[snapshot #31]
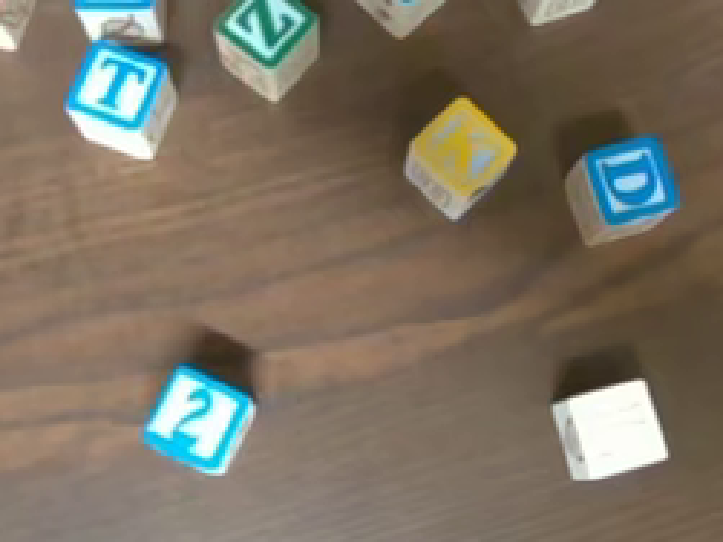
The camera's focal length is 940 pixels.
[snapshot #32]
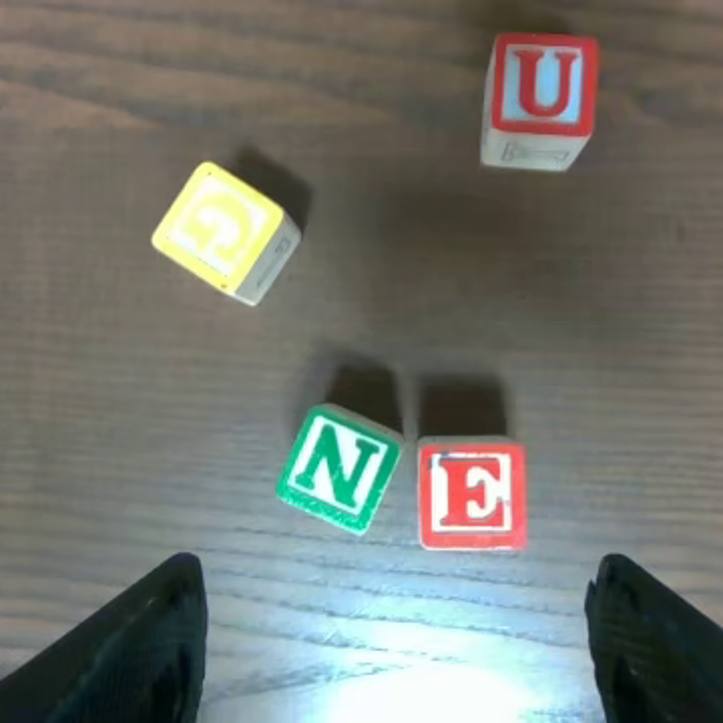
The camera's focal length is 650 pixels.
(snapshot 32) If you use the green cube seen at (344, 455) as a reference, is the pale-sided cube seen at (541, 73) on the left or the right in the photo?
right
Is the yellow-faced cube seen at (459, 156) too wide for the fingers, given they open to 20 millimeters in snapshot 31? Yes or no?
yes
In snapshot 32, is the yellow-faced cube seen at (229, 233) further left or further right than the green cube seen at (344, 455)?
left
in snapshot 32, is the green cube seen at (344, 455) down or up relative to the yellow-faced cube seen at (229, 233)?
down
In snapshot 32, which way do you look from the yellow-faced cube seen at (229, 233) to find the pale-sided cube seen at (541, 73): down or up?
up
